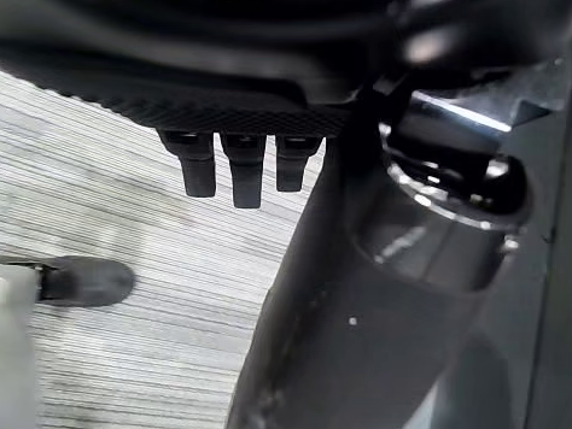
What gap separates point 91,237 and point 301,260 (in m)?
0.57

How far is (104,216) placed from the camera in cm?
57.0

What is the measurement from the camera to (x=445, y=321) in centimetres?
6.8

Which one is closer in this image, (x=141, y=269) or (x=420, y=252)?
(x=420, y=252)

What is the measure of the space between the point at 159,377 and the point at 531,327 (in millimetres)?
678

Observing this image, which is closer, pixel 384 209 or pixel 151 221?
pixel 384 209

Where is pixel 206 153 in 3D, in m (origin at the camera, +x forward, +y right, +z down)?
(0.137, -0.030, -0.023)

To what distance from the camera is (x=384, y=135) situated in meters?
0.07

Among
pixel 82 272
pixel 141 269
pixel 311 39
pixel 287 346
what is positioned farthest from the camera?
pixel 141 269

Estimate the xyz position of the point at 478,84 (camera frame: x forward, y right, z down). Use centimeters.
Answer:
(5.9, 3.2, -2.2)

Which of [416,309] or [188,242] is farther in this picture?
[188,242]

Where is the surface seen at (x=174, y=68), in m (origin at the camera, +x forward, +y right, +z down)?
(0.054, -0.017, -0.022)

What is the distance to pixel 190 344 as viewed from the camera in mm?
623

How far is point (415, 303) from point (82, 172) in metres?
0.60

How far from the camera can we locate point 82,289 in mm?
512

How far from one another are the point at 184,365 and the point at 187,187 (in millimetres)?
530

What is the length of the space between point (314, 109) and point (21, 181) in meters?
0.60

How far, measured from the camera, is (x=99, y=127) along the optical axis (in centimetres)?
56.5

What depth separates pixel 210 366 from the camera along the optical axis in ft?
2.08

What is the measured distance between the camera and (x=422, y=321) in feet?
0.22

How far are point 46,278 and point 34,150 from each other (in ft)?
0.63

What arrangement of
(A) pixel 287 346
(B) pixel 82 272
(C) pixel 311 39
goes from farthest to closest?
(B) pixel 82 272
(A) pixel 287 346
(C) pixel 311 39

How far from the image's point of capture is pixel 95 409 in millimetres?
572
